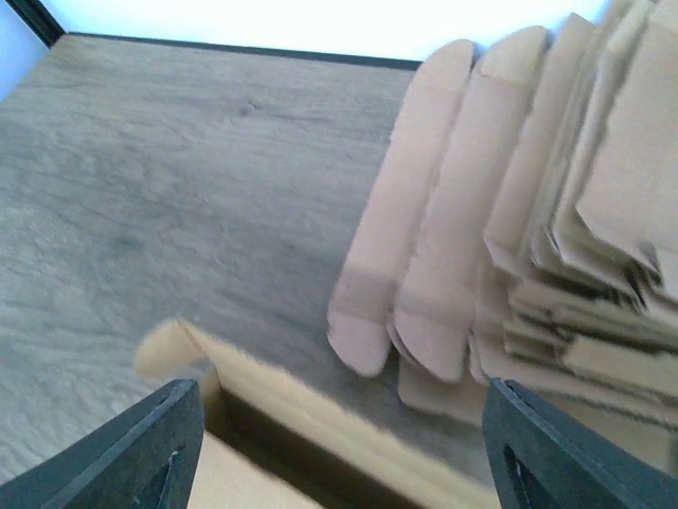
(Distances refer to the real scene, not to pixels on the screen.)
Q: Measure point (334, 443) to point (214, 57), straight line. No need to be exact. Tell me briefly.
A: Straight line: 0.49 metres.
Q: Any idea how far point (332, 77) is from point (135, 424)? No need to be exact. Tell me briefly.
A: Best guess: 0.46 metres.
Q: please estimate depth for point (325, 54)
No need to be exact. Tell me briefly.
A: About 0.51 metres.
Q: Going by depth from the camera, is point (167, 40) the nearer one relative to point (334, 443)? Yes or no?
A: no
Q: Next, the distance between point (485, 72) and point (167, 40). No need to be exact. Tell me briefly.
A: About 0.45 metres.
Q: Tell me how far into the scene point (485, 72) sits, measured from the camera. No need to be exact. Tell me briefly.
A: Close to 0.40 metres.
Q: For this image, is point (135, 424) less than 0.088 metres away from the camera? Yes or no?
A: yes
